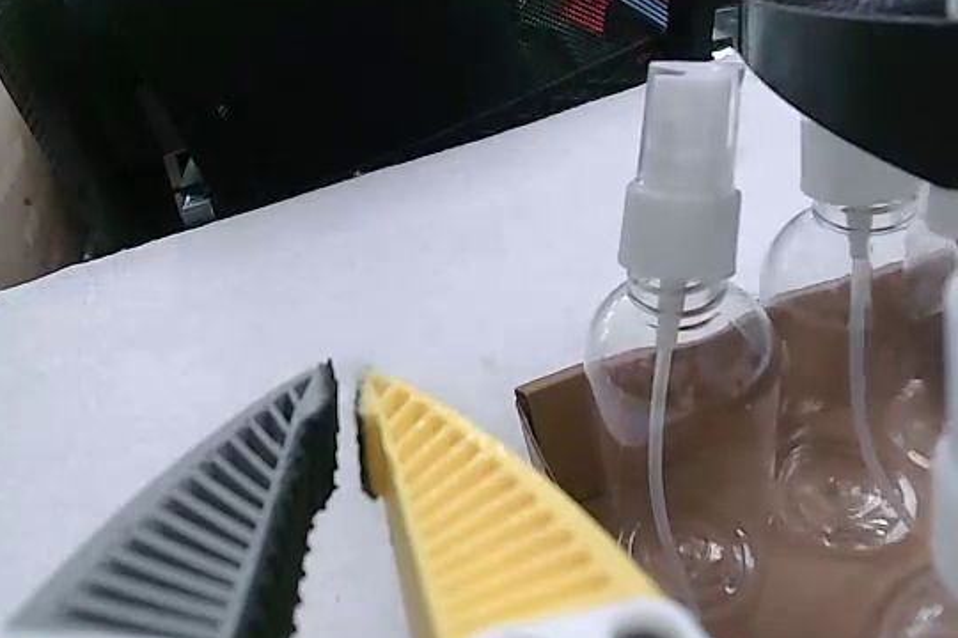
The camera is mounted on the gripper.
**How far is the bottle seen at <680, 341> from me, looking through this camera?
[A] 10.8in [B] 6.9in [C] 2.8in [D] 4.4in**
[B] 6.9in

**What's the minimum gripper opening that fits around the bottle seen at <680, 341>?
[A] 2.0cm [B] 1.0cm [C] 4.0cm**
[C] 4.0cm

